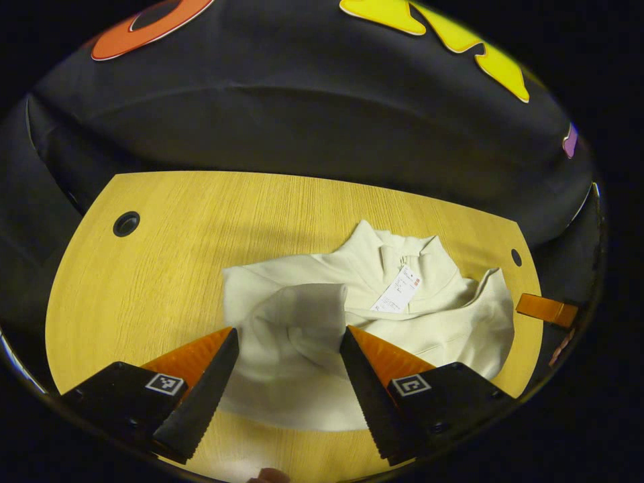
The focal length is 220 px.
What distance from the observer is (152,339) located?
166 mm

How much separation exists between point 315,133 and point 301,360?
367mm

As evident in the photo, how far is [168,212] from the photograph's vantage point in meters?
0.27

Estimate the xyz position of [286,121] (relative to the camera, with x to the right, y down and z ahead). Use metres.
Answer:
(-0.053, -0.226, 0.301)

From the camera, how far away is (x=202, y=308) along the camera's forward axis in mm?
205

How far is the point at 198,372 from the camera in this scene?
7.2cm

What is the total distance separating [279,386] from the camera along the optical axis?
0.15 m

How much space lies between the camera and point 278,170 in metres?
0.38

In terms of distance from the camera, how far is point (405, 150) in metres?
0.35

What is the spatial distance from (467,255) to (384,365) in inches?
14.13

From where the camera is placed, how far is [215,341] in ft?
0.36

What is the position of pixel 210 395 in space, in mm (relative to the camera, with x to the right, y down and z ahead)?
(-51, 86, 68)

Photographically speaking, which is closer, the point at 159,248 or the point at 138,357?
the point at 138,357

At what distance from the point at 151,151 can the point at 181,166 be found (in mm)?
83

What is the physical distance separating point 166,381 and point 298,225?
0.887 feet

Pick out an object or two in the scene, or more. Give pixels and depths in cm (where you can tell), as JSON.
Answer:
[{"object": "cream garment", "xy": [404, 315]}, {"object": "desk", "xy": [149, 268], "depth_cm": 21.6}]

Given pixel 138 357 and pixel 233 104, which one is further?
pixel 233 104

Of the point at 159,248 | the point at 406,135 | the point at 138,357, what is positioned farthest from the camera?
the point at 406,135
